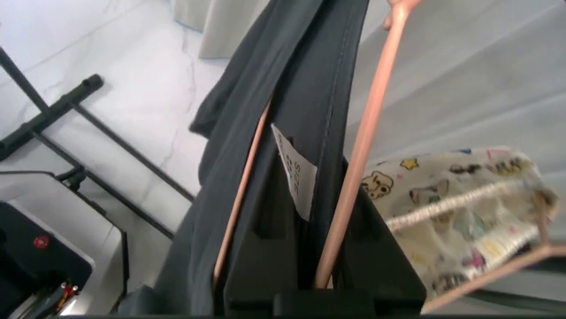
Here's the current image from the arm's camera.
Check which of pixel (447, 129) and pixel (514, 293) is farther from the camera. That would be pixel (514, 293).
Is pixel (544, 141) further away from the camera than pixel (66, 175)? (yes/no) no
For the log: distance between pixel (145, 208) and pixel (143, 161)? I get 165 millimetres.
